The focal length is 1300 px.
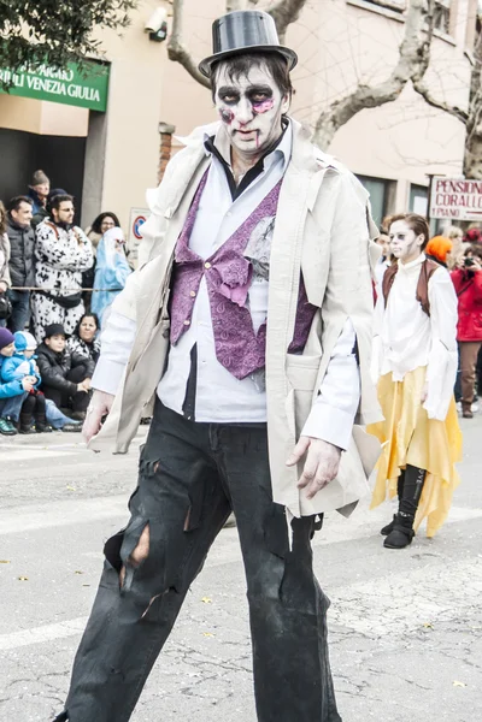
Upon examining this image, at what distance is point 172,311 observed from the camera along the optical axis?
3631 mm

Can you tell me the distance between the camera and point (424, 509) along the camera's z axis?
754 centimetres

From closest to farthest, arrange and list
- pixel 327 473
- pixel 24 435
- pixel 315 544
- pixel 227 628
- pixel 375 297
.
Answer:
pixel 327 473 → pixel 375 297 → pixel 227 628 → pixel 315 544 → pixel 24 435

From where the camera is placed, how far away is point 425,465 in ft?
24.8

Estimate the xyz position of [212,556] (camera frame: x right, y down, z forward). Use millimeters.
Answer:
(-147, 1019, 6750)

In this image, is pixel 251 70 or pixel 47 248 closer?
pixel 251 70

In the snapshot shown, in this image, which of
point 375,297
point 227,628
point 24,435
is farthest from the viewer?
point 24,435

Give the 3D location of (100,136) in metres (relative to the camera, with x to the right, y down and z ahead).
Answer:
(-1.85, -2.97, 17.14)

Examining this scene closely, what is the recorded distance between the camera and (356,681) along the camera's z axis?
4.90 m

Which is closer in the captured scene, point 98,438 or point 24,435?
point 98,438

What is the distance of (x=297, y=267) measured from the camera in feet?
11.2

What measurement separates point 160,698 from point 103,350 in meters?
1.53

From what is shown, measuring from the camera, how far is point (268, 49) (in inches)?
138

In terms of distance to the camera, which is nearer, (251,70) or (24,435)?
(251,70)

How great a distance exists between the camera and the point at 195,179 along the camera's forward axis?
12.0 ft

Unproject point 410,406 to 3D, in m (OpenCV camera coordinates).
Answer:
(1.00, 0.27, 7.63)

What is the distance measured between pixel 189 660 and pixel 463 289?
1178 cm

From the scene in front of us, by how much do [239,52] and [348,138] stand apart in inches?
782

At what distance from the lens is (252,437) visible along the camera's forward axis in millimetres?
3520

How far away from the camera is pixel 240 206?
3.55 m

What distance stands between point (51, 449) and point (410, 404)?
3793 mm

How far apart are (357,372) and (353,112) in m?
14.1

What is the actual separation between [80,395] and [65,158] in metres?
6.51
